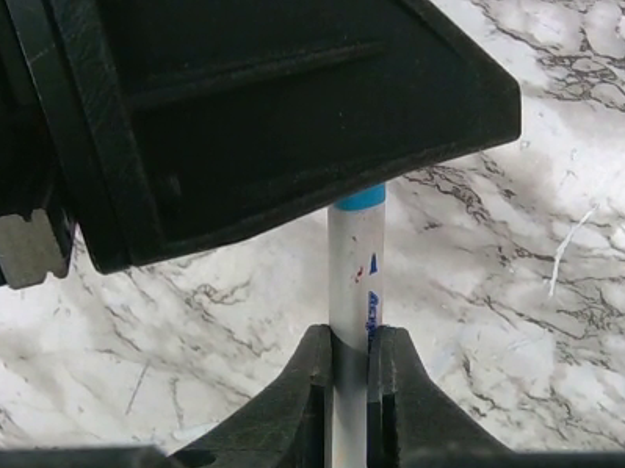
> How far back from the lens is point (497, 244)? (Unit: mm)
Its depth is about 261 mm.
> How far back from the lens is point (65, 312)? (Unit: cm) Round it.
Depth: 34 cm.
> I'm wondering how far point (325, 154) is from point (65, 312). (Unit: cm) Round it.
Roughly 26 cm.
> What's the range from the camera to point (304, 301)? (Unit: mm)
291 mm, roughly.
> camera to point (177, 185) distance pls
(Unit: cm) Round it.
10 cm.
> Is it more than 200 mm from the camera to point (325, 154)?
no
